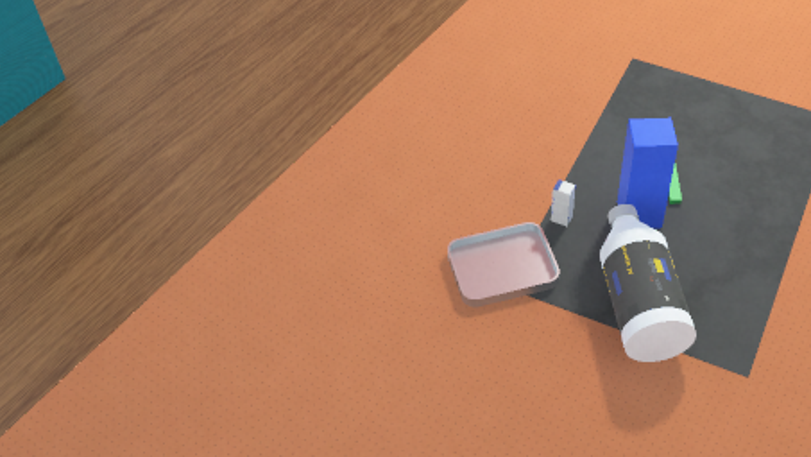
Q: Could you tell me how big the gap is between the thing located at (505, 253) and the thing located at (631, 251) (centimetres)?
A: Approximately 4.3 cm.
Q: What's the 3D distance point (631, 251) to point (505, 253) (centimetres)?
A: Approximately 14.4 cm.
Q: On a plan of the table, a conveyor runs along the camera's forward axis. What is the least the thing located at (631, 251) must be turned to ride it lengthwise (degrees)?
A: Approximately 1 degree.
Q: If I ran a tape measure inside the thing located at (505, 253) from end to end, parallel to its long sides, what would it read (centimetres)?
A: Approximately 9.8 cm.
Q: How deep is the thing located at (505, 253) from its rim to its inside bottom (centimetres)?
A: Approximately 1.1 cm.
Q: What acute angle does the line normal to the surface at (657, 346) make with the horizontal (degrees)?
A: Approximately 0 degrees.
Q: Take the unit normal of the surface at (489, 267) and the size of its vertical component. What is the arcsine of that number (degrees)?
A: Approximately 90 degrees.
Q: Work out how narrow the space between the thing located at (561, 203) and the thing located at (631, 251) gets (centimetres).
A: Approximately 4.1 cm.
